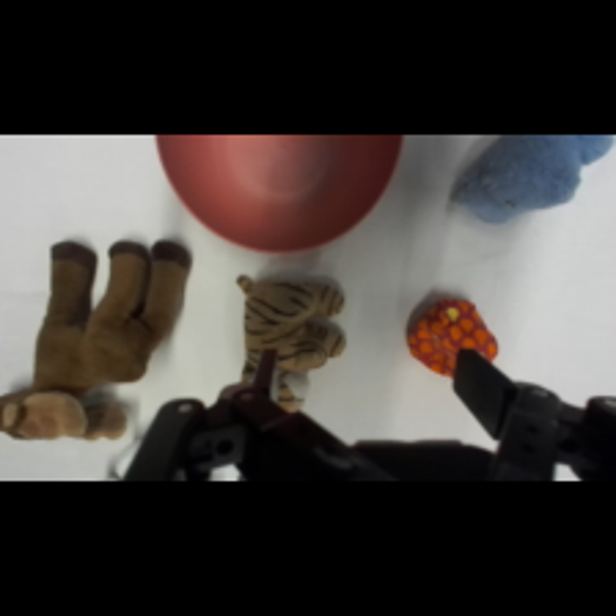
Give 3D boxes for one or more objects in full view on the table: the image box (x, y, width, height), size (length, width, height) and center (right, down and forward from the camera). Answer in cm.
- striped tiger plush toy: [239, 278, 107, 134], [11.7, 9.0, 7.7], [-1.2, 3.3, 29.8] cm

